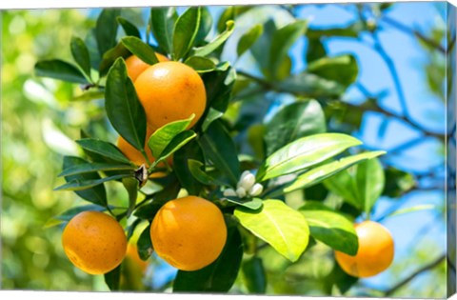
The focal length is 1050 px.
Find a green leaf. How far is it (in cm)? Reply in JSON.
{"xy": [305, 153], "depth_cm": 67.7}
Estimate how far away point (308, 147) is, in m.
0.679
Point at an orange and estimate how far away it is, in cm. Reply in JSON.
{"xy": [188, 232], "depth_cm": 63.2}
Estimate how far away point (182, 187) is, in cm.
69.9
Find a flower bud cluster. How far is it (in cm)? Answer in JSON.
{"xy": [245, 187], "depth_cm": 70.4}
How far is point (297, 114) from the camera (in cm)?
78.9
